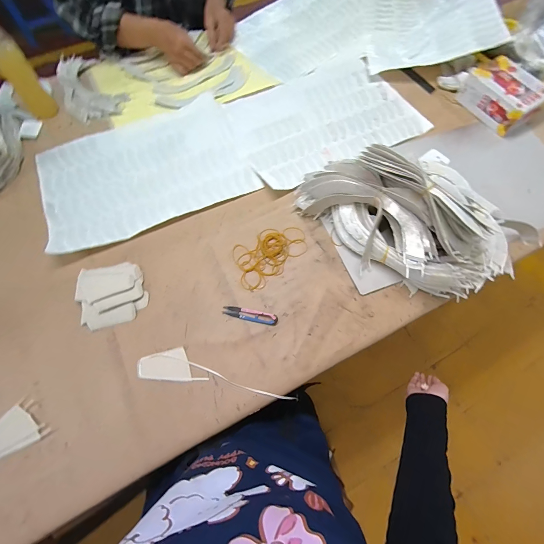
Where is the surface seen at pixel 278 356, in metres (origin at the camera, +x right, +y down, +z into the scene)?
(0.012, 0.145, 0.473)

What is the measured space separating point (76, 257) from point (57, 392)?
0.238 metres

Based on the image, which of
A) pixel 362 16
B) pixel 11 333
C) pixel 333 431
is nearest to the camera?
pixel 11 333

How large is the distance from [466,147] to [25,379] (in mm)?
992

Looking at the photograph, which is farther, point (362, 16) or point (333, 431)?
point (333, 431)

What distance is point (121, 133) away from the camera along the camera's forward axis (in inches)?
24.93

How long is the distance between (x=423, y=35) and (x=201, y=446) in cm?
105.6

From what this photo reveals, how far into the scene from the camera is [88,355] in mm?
468

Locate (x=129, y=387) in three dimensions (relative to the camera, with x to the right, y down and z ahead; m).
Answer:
(-0.235, 0.191, 0.453)

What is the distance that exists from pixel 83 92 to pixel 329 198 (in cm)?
63.5

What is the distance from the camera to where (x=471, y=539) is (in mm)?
938

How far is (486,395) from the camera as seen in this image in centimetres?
112.0

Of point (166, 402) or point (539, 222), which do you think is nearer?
point (166, 402)

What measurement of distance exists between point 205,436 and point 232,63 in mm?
866

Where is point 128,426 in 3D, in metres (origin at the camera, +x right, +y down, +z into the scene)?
(-0.227, 0.243, 0.432)

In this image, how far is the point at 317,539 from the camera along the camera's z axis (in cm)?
20.1

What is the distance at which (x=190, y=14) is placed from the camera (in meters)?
0.789

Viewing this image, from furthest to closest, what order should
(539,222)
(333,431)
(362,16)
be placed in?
(333,431) → (362,16) → (539,222)

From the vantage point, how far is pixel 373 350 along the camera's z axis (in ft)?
3.844

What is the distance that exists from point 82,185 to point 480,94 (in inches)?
35.60

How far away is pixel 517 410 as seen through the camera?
3.648 feet

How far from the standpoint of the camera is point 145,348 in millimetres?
475

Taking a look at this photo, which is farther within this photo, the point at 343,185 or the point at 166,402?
the point at 343,185
